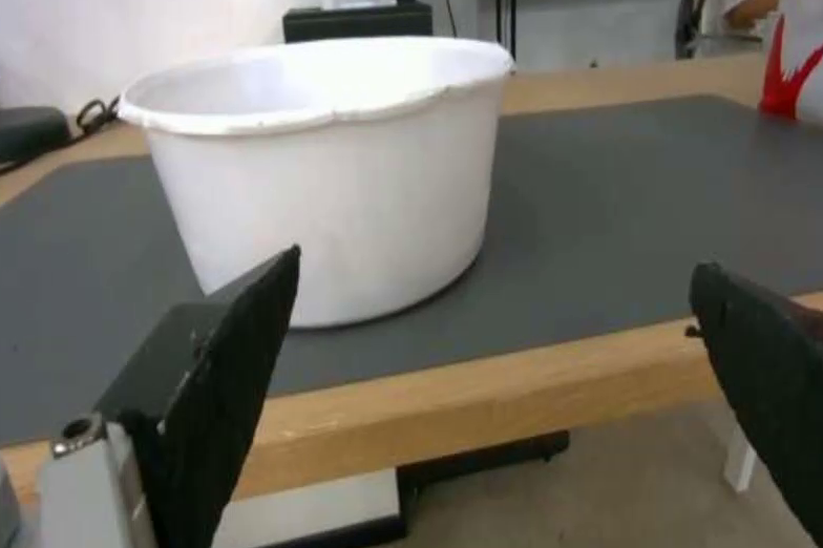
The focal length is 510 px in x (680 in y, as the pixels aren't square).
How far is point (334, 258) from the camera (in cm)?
26.2
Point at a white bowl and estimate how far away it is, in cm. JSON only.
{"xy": [347, 149], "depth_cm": 23.7}
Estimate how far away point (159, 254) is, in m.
0.361
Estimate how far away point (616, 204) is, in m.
0.411
